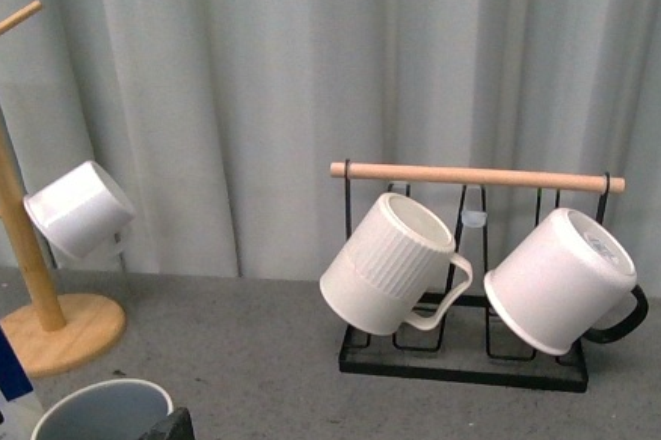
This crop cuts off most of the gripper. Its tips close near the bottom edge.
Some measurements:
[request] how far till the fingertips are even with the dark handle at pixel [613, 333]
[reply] The approach-axis offset between the TCP and the dark handle at pixel [613, 333] is 0.345 m.
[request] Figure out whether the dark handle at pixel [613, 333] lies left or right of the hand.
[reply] Measured against the claw, the dark handle at pixel [613, 333] lies right.
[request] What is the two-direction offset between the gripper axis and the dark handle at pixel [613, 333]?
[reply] The alignment correction needed for the dark handle at pixel [613, 333] in the tool frame is 0.187 m right and 0.217 m down.
